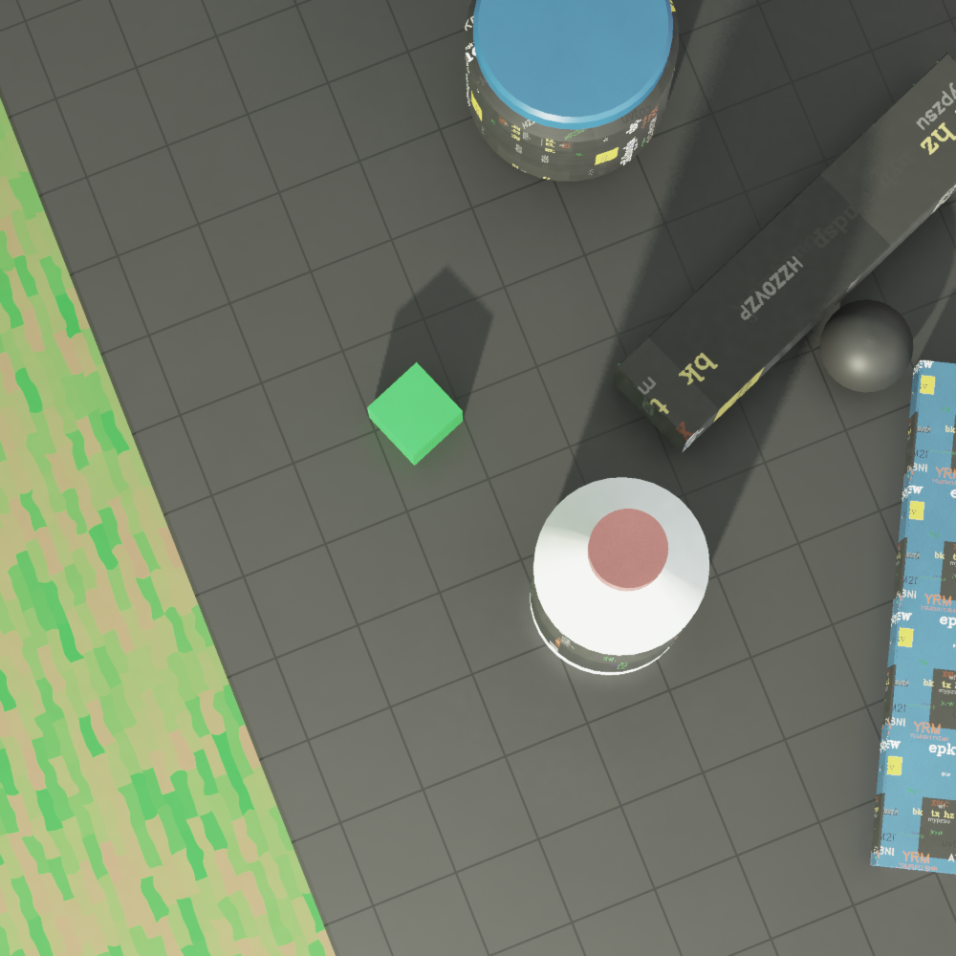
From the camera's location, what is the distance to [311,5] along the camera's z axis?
4.614 feet

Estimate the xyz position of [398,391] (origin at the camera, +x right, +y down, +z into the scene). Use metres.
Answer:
(-0.034, -0.037, 1.354)

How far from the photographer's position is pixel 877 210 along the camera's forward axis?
135.4cm

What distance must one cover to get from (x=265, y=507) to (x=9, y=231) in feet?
3.16

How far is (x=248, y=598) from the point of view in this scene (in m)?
1.37

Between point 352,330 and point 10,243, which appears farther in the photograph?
point 10,243

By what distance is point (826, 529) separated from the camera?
1375 mm

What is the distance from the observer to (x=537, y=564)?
1240mm

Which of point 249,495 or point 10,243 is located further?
point 10,243

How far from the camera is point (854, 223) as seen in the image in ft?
4.44

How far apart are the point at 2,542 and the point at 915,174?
106.0cm

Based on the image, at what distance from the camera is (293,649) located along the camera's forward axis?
1.37 metres

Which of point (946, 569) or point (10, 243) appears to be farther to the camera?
point (10, 243)

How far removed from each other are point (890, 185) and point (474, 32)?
0.636ft

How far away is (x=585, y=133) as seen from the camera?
4.314 feet

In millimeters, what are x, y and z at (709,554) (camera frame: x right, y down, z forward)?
(100, 33, 1374)

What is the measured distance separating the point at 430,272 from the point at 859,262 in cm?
18.7
